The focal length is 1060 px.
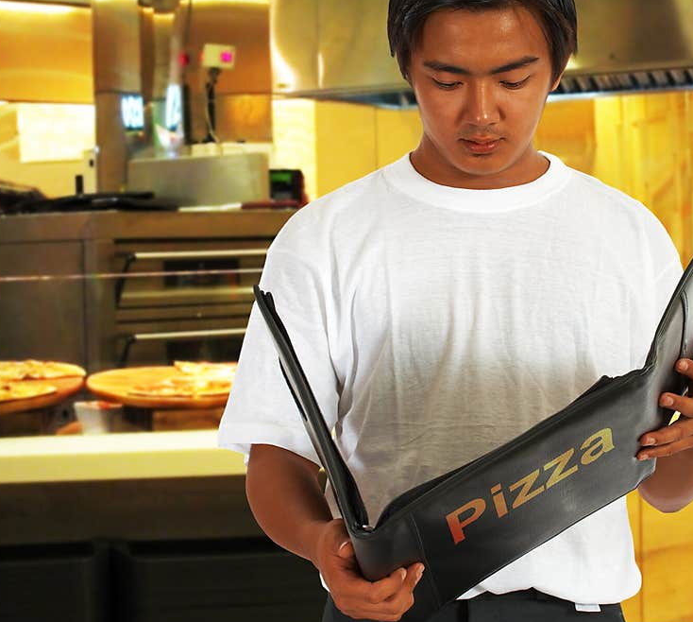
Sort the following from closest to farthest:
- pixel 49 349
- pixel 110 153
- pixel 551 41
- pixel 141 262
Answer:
1. pixel 551 41
2. pixel 49 349
3. pixel 141 262
4. pixel 110 153

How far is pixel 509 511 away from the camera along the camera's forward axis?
0.76 metres

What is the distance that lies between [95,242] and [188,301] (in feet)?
3.77

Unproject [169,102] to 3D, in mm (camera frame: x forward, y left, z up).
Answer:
(4558, 755, 888)

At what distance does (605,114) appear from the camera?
18.0 feet

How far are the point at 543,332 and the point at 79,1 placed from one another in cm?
552

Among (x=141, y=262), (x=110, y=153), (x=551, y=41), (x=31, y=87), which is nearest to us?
(x=551, y=41)

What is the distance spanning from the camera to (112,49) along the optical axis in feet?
16.3

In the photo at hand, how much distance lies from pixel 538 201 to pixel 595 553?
31 centimetres

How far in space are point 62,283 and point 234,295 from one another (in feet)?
1.15

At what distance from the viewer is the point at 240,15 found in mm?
4469

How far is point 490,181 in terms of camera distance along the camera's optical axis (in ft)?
3.07

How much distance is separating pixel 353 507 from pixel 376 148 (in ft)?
16.4

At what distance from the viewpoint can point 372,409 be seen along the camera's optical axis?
92 cm

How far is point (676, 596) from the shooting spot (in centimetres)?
231

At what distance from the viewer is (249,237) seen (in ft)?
11.7

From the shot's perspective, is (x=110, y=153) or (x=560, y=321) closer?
(x=560, y=321)

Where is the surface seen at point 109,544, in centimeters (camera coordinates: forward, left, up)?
(226, 50, -50)

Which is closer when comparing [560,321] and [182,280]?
[560,321]

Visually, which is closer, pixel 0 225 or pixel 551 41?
pixel 551 41

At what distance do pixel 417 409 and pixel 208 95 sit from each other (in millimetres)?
3796

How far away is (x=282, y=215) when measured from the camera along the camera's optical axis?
3.67 meters

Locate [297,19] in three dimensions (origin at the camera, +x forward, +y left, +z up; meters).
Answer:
(4.37, 0.20, 1.19)
